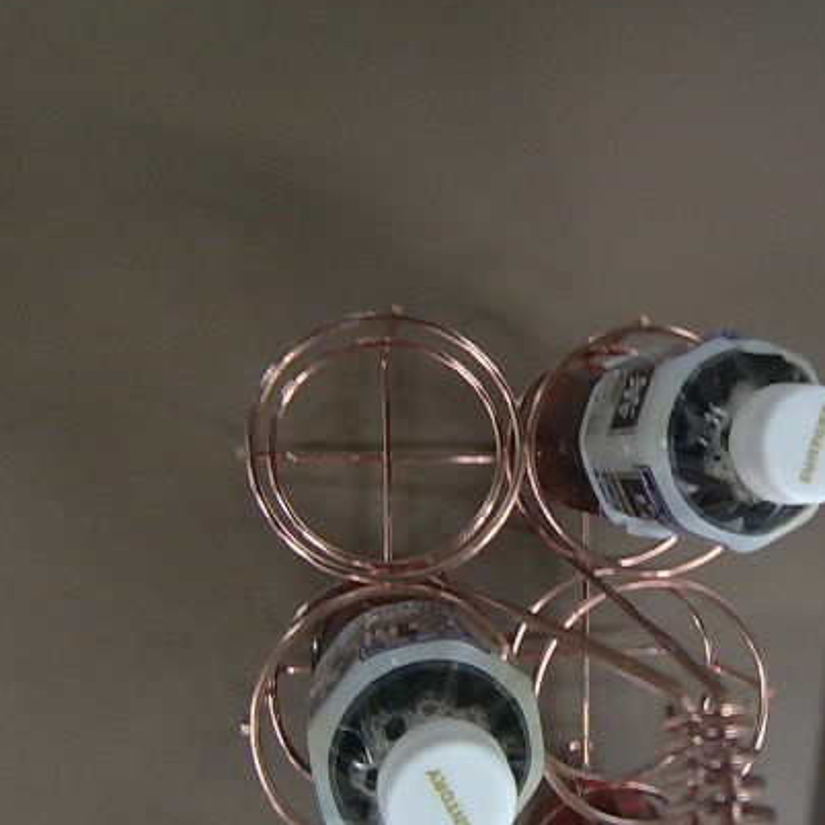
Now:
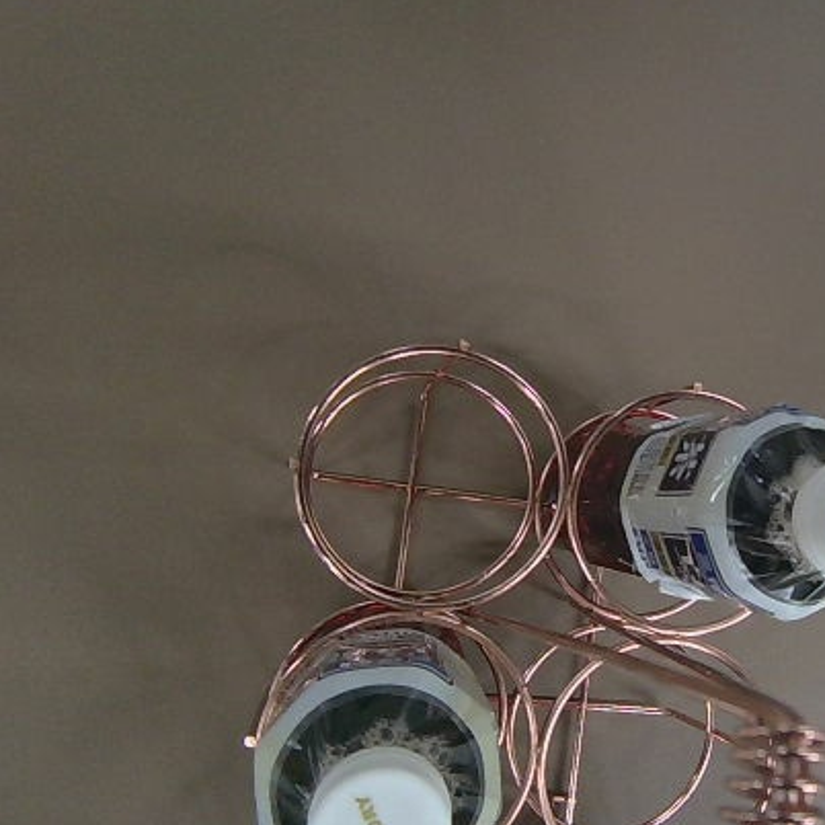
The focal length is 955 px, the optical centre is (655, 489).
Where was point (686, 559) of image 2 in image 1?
moved
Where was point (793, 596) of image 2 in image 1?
moved
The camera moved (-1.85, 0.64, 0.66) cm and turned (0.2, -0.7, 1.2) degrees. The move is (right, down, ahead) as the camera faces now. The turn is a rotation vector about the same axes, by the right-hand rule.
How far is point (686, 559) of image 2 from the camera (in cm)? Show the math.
Same point in image 1: it moved, so can't triangulate
Depth ≈ 29.3 cm
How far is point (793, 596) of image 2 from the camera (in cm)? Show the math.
Same point in image 1: it moved, so can't triangulate
Depth ≈ 27.5 cm
